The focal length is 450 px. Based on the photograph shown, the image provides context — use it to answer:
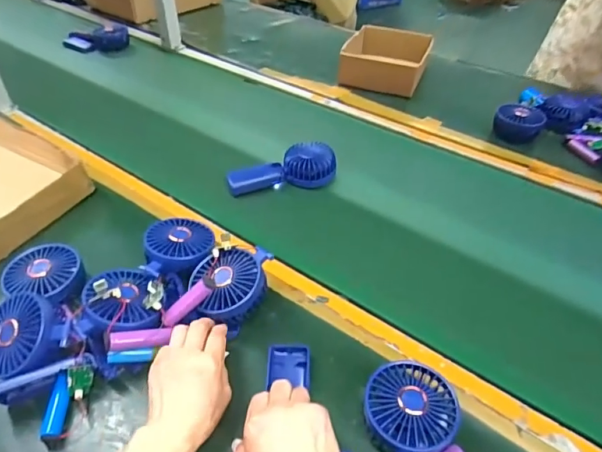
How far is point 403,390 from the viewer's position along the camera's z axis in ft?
1.405

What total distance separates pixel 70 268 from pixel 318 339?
319 millimetres

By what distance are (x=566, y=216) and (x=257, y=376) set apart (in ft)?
1.855

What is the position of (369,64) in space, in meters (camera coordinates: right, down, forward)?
(0.159, -0.372, 1.033)

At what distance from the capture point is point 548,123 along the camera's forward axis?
92.0 centimetres

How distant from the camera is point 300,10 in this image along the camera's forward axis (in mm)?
2062

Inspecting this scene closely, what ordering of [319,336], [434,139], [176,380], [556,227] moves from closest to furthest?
1. [176,380]
2. [319,336]
3. [556,227]
4. [434,139]

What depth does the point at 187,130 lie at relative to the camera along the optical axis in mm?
966

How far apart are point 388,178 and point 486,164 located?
184 mm

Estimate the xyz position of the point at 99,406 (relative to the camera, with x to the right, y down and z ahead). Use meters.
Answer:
(-0.208, 0.186, 0.463)

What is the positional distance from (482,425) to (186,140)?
75.9 centimetres

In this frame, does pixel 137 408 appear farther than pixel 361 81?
No

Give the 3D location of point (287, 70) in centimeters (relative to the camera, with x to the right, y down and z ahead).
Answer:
(-3.2, -38.5, 111.2)

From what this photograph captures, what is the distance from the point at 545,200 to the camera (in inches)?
29.60

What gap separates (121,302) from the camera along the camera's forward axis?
1.610ft

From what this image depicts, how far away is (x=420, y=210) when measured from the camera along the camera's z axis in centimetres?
89.2

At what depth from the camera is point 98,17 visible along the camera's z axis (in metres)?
1.465

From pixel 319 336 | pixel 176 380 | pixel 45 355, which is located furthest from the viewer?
pixel 319 336

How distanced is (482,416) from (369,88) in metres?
0.791

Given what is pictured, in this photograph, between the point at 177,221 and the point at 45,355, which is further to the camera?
the point at 177,221

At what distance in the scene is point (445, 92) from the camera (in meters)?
1.033

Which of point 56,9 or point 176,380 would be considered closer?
point 176,380

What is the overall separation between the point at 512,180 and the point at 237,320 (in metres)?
0.554
